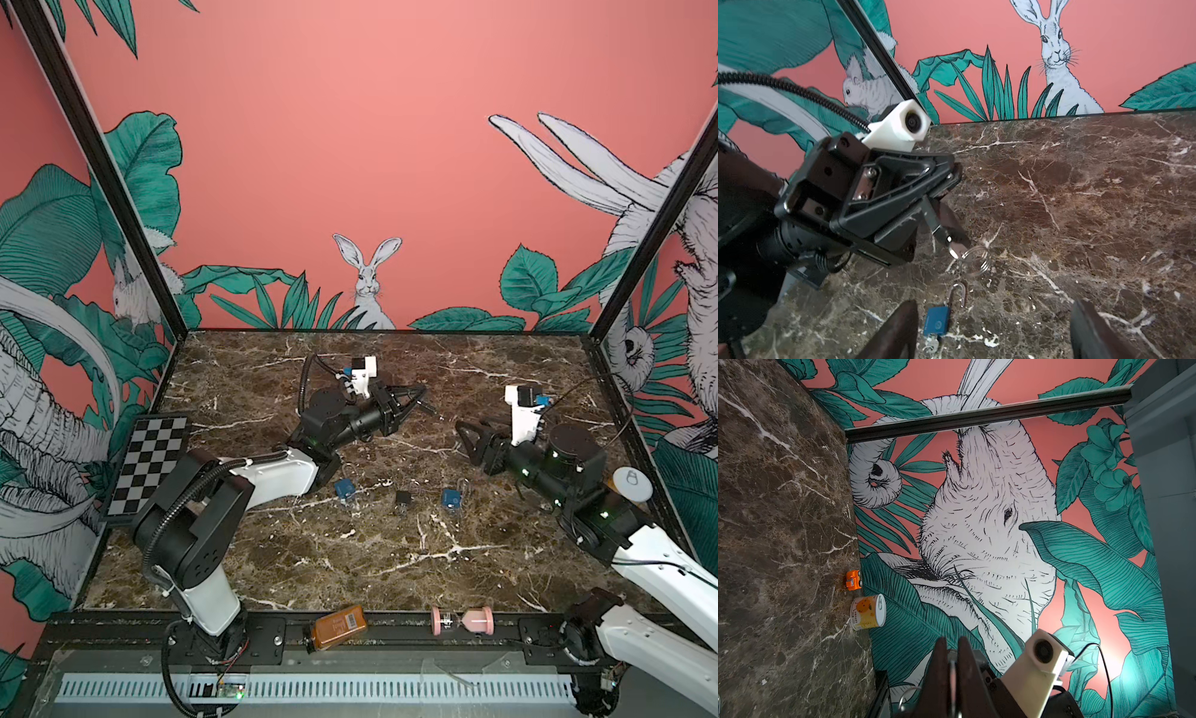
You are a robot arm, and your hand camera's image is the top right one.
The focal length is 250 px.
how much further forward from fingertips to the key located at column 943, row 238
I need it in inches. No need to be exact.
2
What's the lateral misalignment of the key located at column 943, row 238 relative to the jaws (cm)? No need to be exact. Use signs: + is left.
+3
